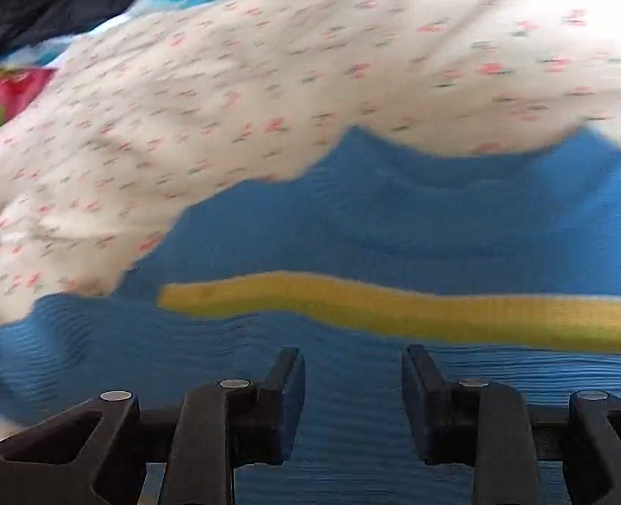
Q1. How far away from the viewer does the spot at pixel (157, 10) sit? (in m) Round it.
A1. Approximately 0.70m

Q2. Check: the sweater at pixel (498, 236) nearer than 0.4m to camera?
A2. Yes

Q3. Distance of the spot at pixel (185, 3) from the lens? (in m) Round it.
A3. Approximately 0.68m

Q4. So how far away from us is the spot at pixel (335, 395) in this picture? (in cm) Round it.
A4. Approximately 21cm

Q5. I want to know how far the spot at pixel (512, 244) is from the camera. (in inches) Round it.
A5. Approximately 8in

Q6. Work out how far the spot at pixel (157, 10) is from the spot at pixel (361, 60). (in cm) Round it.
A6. Approximately 47cm

